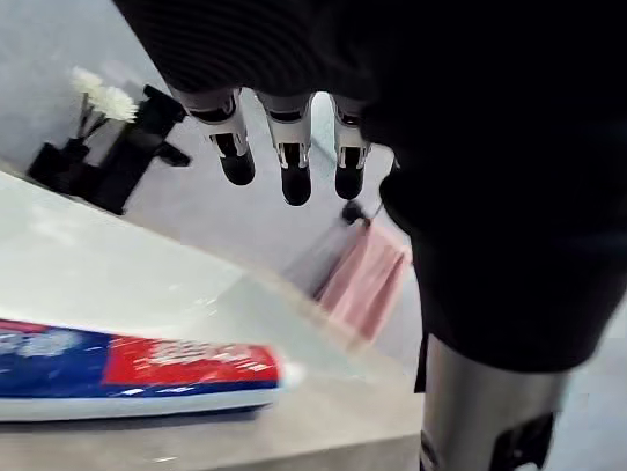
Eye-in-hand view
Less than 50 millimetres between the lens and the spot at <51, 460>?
Nope.

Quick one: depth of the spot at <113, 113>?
The spot at <113, 113> sits about 425 millimetres away.

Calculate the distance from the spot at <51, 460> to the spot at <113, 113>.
Somewhere around 421 millimetres.

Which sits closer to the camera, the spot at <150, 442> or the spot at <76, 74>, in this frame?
The spot at <150, 442>, it seems.

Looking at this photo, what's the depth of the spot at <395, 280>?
Roughly 971 millimetres from the viewpoint.

